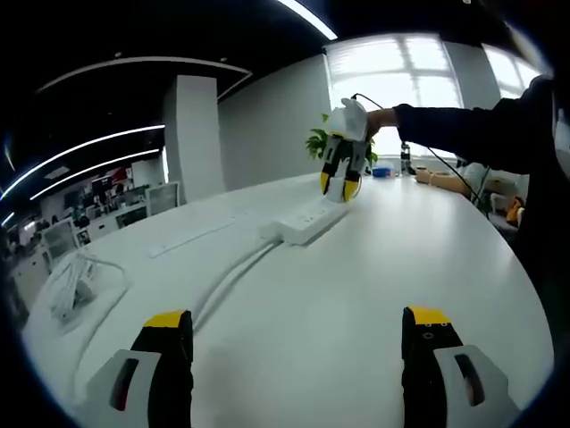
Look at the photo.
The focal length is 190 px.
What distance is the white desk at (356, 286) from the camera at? 6.5 inches.
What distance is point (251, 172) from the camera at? 128.1 inches.
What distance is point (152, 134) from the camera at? 160.0 inches.
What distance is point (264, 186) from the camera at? 40.6 inches.
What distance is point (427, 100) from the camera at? 56.3 inches.
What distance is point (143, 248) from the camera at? 13.0 inches.
